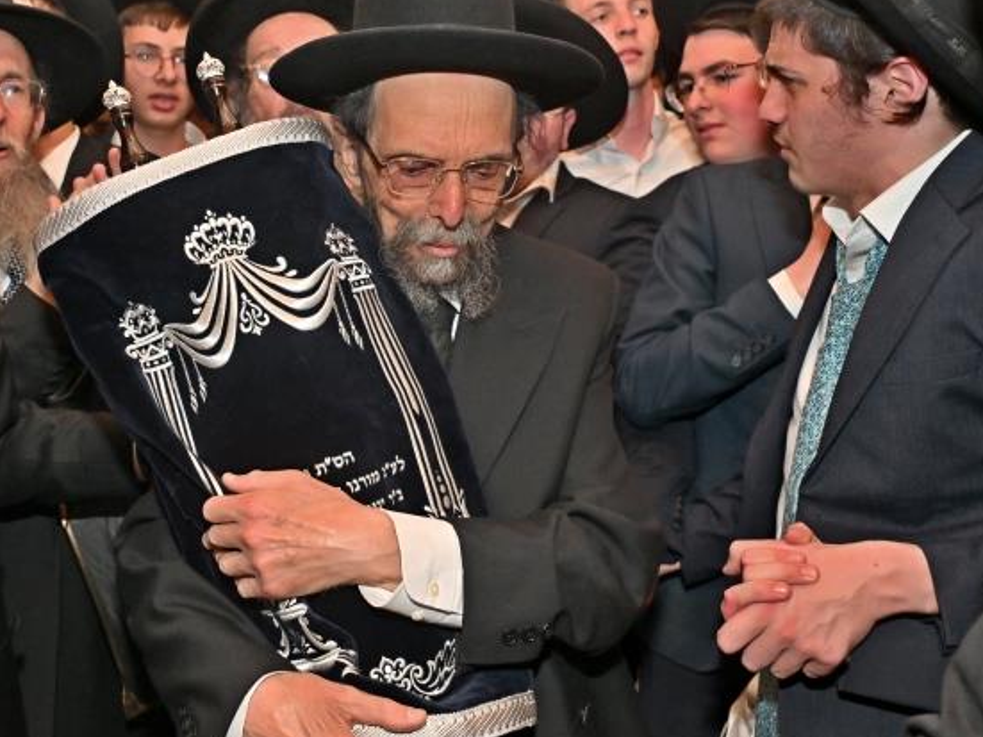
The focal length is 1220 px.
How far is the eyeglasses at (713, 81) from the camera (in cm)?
170.2
